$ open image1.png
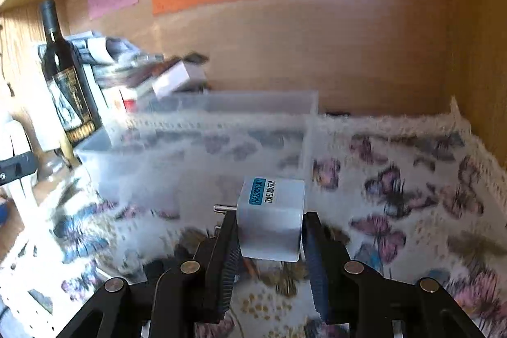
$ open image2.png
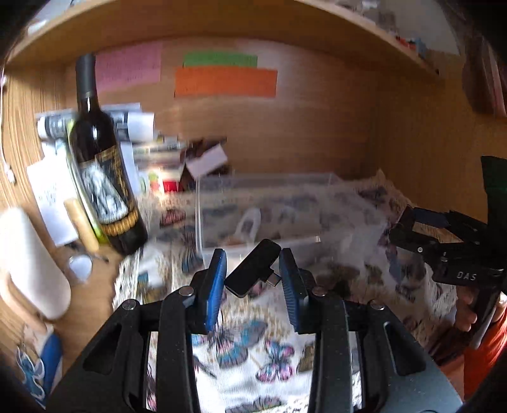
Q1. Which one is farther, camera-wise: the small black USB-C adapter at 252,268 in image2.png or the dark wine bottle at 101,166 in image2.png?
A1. The dark wine bottle.

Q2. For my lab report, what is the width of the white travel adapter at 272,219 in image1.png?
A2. 2.8 centimetres.

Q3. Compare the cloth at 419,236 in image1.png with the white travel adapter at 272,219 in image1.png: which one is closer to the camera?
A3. The white travel adapter.

